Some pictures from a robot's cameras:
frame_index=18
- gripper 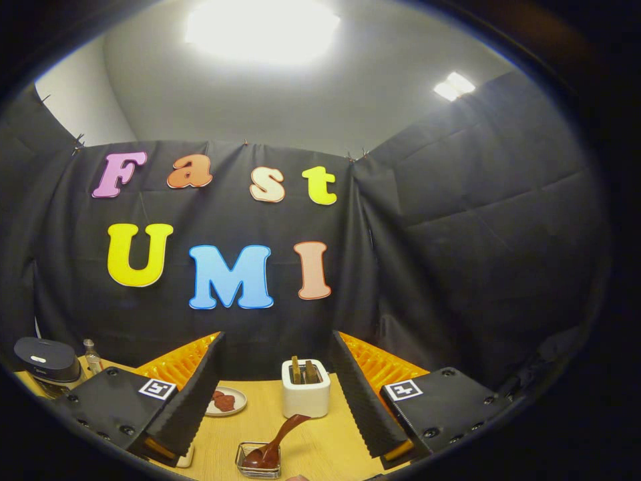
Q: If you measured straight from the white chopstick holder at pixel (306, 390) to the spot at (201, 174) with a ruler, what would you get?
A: Roughly 1132 mm.
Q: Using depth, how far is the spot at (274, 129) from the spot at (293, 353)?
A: Roughly 2754 mm.
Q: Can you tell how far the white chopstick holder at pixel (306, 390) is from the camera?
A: Roughly 401 mm.
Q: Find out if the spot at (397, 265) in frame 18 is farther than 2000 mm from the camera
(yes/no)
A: No.
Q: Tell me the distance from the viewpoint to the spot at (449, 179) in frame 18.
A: Roughly 747 mm.
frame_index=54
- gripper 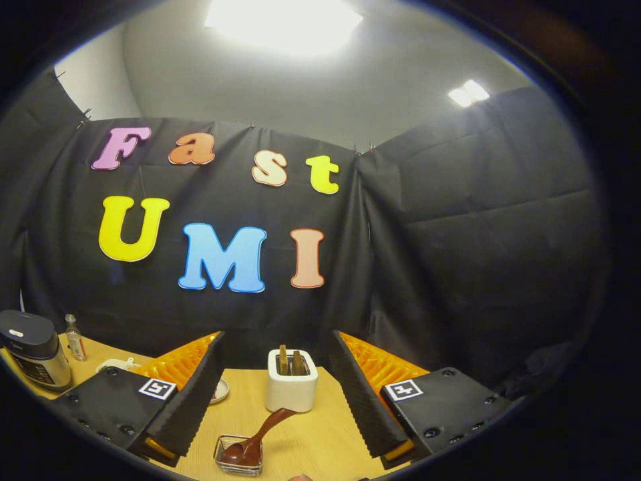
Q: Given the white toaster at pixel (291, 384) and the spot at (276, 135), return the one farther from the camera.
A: The spot at (276, 135).
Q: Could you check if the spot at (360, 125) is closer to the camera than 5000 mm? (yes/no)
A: Yes.
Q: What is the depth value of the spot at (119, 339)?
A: Roughly 499 mm.
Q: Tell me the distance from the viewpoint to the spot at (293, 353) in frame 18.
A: Roughly 865 mm.
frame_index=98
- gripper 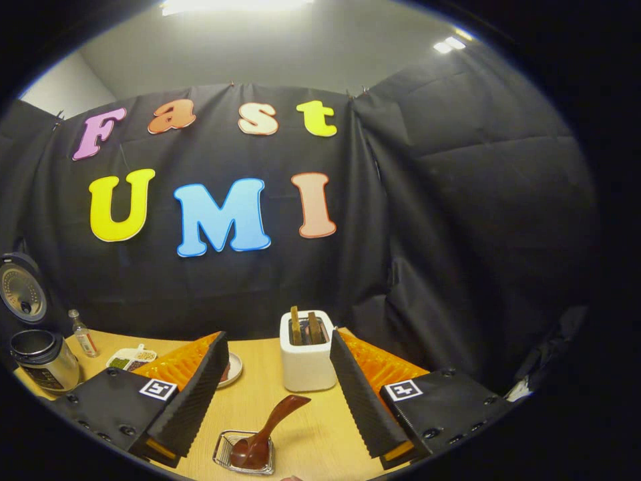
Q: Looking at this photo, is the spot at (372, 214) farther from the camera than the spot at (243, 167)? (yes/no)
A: Yes.
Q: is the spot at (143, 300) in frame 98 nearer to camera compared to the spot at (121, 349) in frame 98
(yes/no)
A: No.
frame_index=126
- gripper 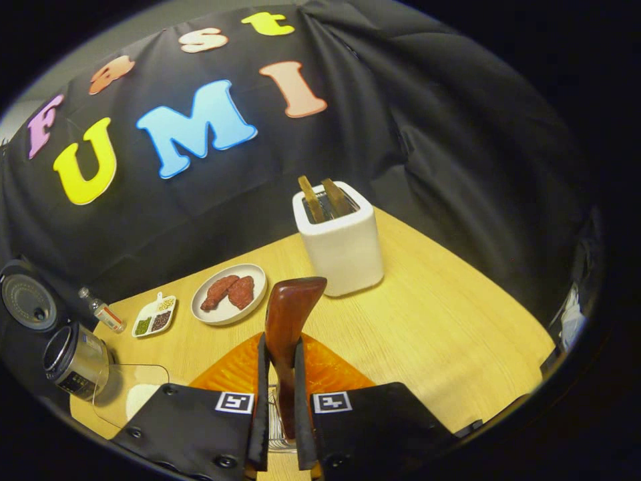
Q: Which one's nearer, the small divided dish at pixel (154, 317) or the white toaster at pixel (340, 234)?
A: The white toaster.
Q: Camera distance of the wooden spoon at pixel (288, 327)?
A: Roughly 102 mm.
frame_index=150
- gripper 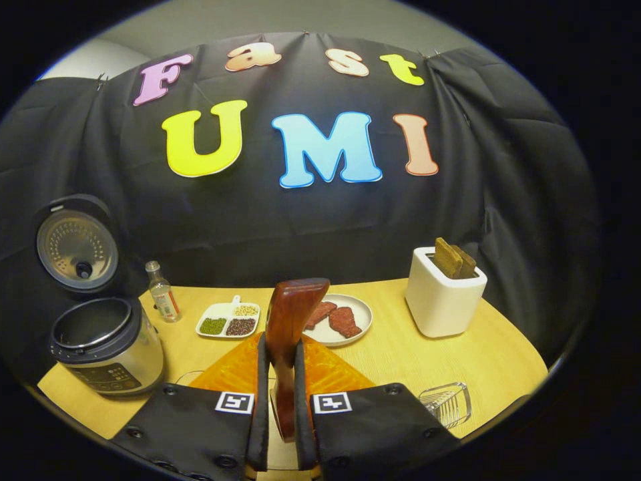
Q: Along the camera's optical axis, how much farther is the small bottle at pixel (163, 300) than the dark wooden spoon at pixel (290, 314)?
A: Roughly 345 mm.
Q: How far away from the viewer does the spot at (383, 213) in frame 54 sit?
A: Roughly 1059 mm.
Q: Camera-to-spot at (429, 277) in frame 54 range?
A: Roughly 767 mm.
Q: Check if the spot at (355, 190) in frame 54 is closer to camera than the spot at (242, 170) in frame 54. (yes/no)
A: No.
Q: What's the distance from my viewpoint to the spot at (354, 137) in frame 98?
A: Roughly 1009 mm.
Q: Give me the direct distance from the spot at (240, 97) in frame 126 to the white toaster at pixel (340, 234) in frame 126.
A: Roughly 655 mm.
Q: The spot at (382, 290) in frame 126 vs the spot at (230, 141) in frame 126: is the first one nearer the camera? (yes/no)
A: Yes.
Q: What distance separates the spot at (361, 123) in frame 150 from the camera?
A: Roughly 701 mm.
